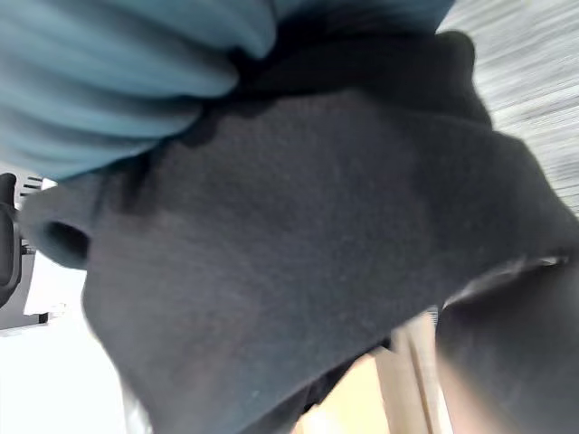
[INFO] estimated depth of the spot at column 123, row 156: 6 centimetres.
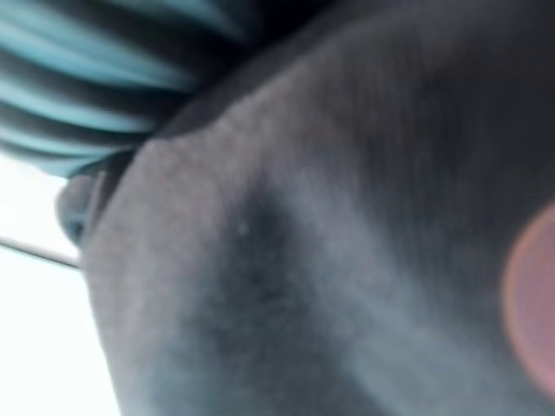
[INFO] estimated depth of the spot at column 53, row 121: 7 centimetres.
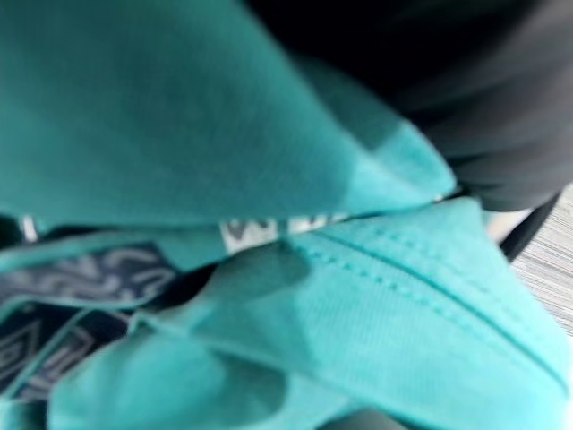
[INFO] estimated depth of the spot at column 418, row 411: 6 centimetres.
